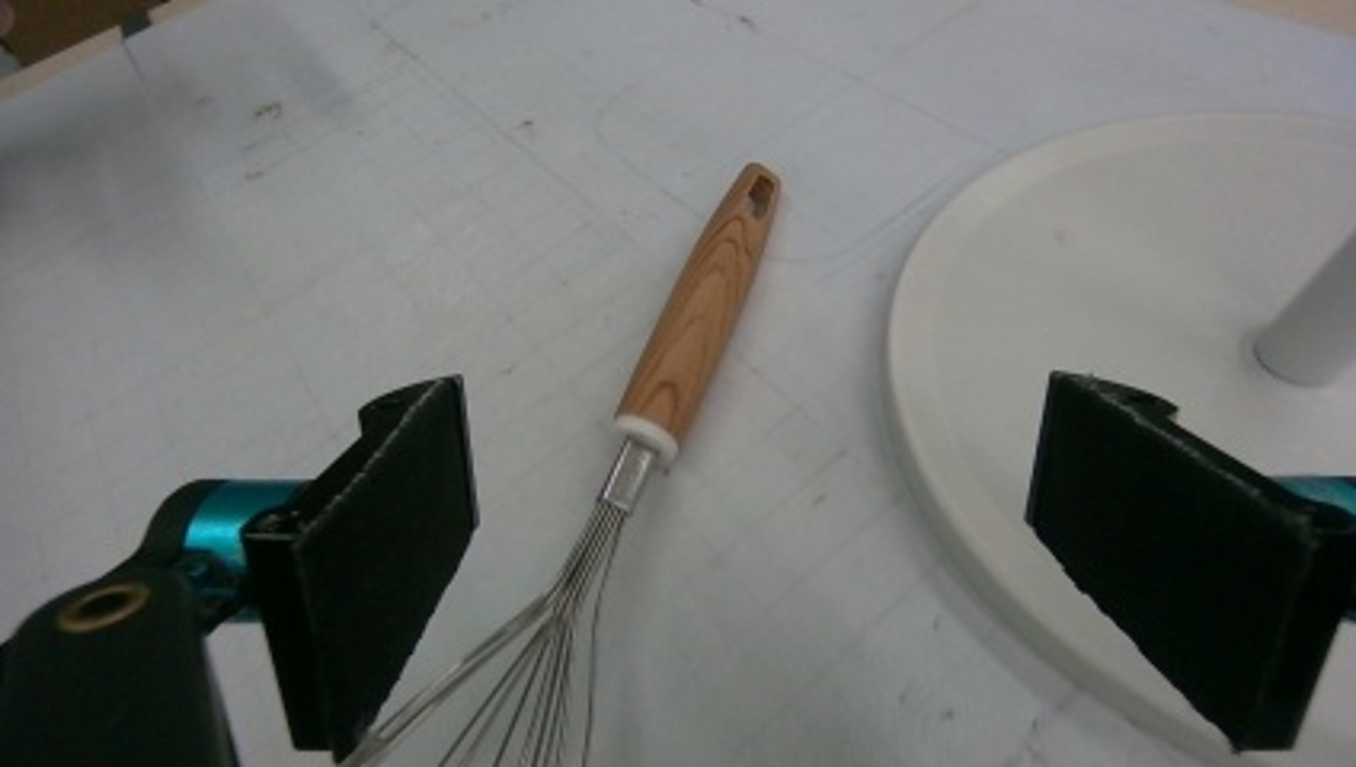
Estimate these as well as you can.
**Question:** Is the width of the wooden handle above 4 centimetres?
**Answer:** No

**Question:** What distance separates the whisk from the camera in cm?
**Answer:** 17.1 centimetres

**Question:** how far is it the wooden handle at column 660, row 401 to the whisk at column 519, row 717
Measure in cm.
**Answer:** 8.8 centimetres

